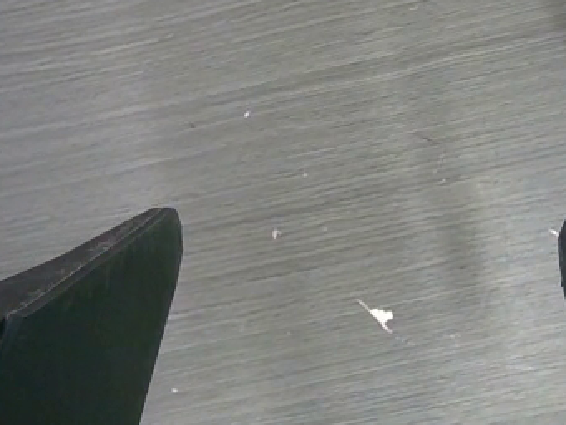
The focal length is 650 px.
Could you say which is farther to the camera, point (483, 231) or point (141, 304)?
point (483, 231)

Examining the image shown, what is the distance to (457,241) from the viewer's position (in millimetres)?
325

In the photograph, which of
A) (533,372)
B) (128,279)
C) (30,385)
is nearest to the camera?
(30,385)

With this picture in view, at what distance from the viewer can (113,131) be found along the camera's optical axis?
36.4 cm

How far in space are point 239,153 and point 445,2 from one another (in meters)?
0.136

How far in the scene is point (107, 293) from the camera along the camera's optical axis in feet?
0.375

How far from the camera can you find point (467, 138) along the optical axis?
0.324 meters

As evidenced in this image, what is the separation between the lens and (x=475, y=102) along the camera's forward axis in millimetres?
324

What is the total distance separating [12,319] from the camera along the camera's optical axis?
0.089 meters

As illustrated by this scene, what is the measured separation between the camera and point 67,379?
10.3cm

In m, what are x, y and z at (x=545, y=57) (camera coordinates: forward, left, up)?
(0.316, -0.136, 0.080)

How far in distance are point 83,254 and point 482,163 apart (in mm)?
248

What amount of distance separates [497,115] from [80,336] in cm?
26.6

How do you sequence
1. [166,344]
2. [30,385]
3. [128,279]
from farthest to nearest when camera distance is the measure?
[166,344] > [128,279] > [30,385]

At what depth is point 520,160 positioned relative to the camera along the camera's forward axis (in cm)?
31.9

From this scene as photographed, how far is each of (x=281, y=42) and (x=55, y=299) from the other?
0.887ft

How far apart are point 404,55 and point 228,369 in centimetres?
18.7

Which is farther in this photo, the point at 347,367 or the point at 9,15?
the point at 9,15

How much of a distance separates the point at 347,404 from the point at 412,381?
35 mm

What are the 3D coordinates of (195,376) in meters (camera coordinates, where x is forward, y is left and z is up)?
(0.353, 0.044, -0.083)

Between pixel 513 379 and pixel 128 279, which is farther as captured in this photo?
pixel 513 379

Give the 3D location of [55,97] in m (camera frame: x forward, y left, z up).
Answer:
(0.372, 0.123, 0.064)

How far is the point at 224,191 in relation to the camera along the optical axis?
1.152 ft
